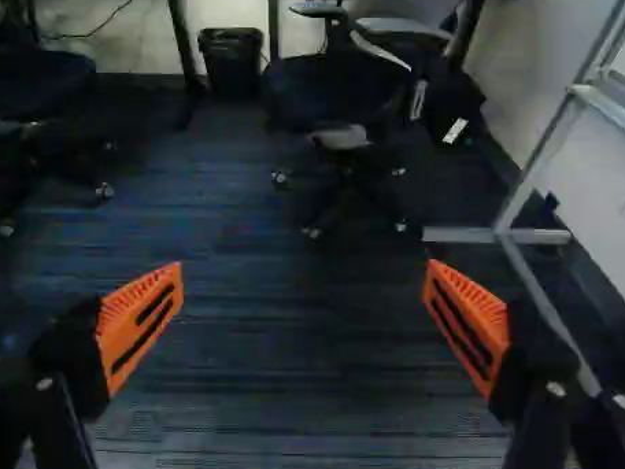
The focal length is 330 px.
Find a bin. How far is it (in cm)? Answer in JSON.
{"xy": [232, 58], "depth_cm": 194.4}
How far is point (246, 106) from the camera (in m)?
2.104
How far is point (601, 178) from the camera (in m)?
1.081
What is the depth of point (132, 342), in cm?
14.1
